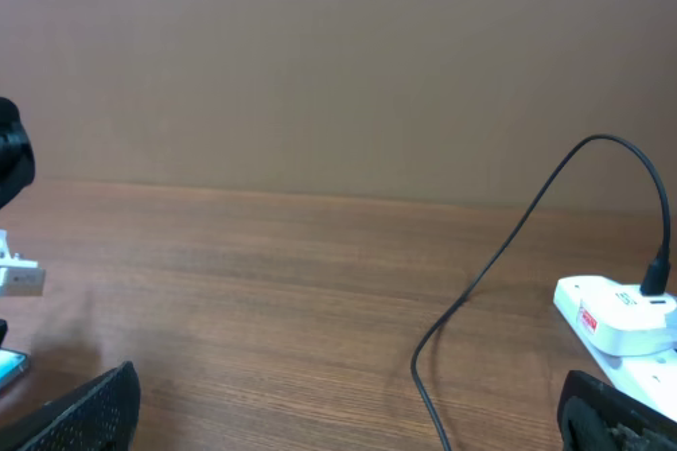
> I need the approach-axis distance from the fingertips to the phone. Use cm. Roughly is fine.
20 cm
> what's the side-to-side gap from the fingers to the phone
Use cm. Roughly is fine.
left 27 cm
